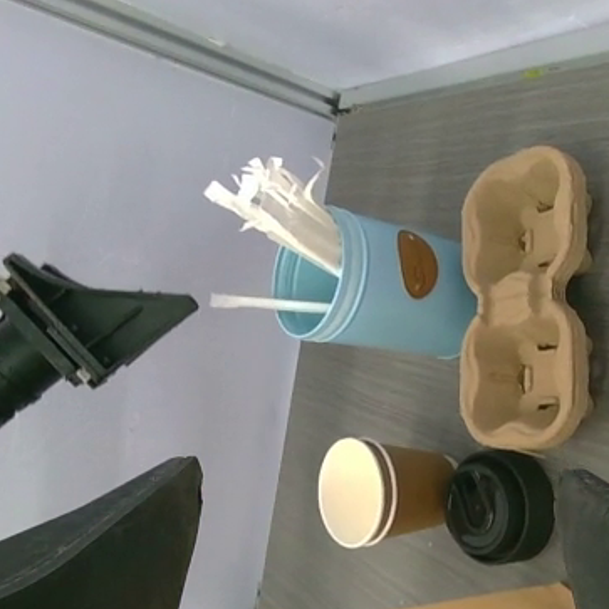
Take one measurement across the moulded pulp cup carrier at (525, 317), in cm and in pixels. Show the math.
True span ≈ 21.4 cm
Edge pixels: (525, 150), (525, 450)
Apparent span = 450 - 150 = 300 px
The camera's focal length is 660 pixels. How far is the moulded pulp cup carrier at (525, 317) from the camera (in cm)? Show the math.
Depth = focal length · true span / apparent span = 660 · 21.4 / 300 = 47.1 cm
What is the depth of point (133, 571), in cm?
11.0
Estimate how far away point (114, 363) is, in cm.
45.7
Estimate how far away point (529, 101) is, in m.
0.54
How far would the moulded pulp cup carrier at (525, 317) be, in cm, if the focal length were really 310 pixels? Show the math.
Depth = focal length · true span / apparent span = 310 · 21.4 / 300 = 22.1 cm
